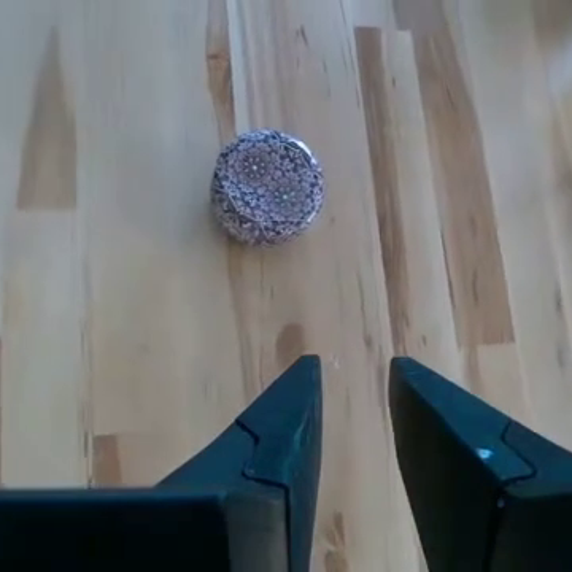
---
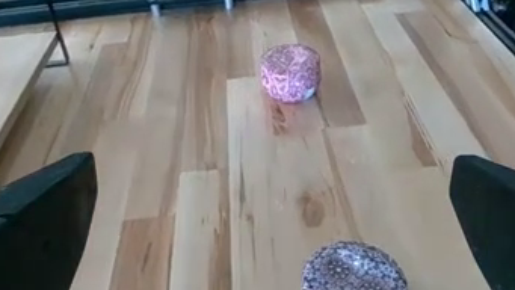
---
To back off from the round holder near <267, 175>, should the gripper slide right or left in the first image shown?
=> Right.
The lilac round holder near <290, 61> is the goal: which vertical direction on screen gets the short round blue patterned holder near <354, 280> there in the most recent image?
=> Up.
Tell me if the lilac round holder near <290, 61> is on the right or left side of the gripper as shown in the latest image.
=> Right.
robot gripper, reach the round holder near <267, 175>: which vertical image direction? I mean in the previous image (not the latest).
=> Up.
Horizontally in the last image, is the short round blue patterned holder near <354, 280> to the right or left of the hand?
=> Right.
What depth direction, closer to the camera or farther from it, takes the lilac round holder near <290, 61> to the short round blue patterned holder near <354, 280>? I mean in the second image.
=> Closer.
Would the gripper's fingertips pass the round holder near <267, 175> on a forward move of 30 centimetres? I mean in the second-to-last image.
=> Yep.
